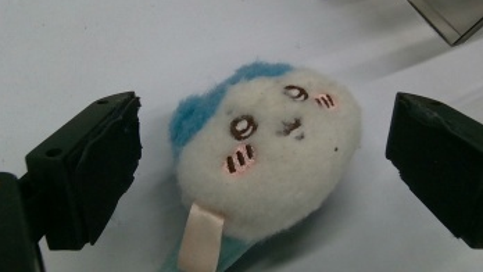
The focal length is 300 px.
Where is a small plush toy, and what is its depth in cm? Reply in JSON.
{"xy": [265, 133], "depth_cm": 8.7}
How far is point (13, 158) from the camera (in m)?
0.111
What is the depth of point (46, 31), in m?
0.146
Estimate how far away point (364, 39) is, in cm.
15.7
